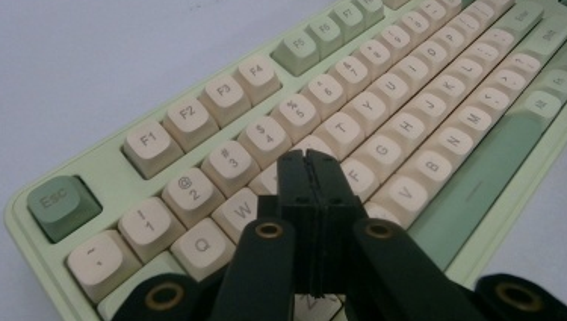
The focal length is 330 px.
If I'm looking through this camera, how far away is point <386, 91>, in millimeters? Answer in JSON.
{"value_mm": 159}

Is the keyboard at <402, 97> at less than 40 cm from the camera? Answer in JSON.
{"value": true}

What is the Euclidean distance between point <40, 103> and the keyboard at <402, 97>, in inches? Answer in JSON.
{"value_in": 7.7}

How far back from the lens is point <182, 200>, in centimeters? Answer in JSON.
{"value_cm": 11.8}

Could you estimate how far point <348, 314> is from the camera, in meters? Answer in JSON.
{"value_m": 0.076}

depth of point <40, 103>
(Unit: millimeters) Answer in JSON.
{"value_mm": 178}

